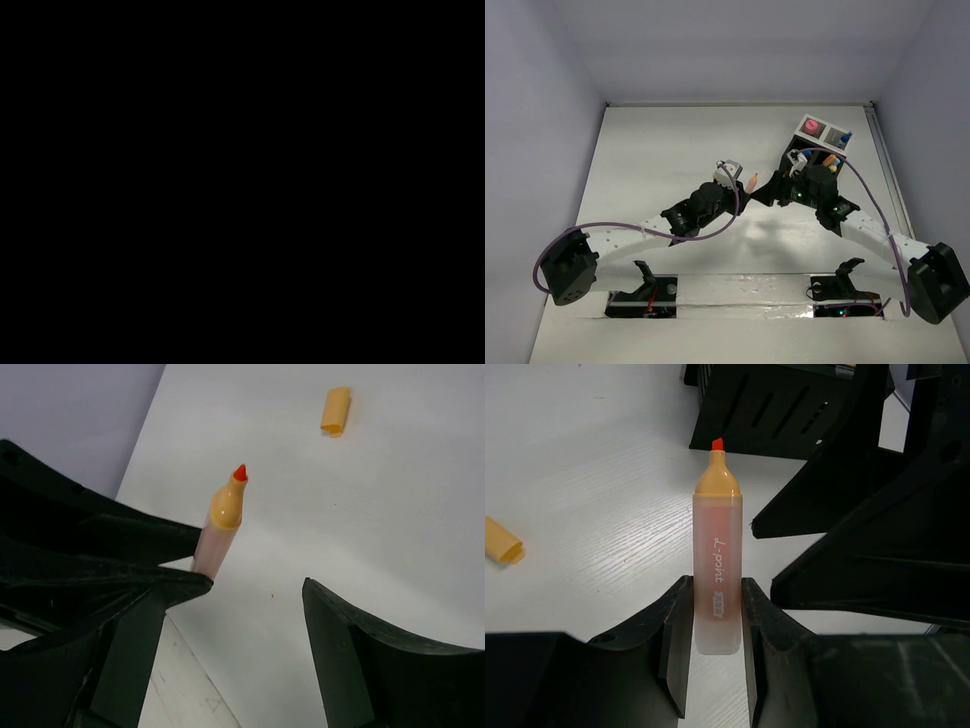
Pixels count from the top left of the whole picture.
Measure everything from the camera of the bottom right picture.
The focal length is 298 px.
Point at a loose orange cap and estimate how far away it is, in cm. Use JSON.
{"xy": [502, 539], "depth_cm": 24.4}
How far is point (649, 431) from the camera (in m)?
0.342
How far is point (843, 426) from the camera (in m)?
0.160
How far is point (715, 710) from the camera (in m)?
0.270
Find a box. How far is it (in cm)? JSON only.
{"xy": [772, 409], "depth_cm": 30.3}
